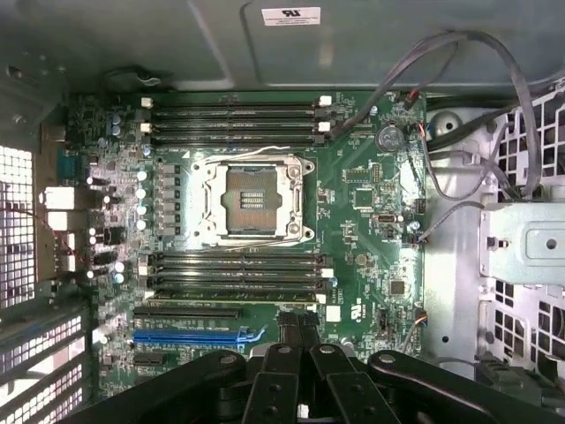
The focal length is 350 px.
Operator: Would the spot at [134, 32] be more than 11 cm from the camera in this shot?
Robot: Yes.
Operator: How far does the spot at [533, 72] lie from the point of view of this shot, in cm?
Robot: Close to 25.0 cm.
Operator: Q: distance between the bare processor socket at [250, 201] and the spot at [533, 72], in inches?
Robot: Around 9.1 in, point to point.
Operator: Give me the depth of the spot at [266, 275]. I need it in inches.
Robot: That's 11.5 in.
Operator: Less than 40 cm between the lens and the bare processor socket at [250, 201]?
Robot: Yes.
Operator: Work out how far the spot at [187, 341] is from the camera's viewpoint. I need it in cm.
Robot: Depth: 29.1 cm.
